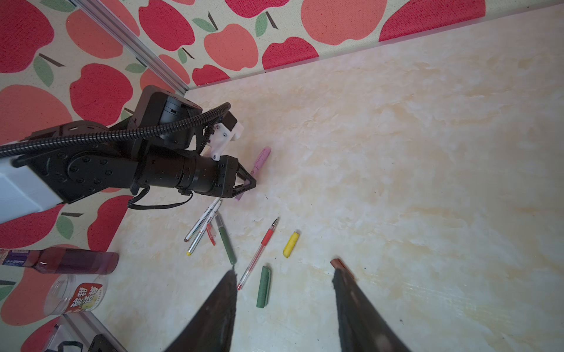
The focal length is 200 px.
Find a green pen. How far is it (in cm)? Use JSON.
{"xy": [218, 216], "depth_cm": 44.3}
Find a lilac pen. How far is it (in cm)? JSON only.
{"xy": [265, 153], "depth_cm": 46.3}
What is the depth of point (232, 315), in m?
0.09
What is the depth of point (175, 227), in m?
0.50
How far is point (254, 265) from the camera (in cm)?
36.3
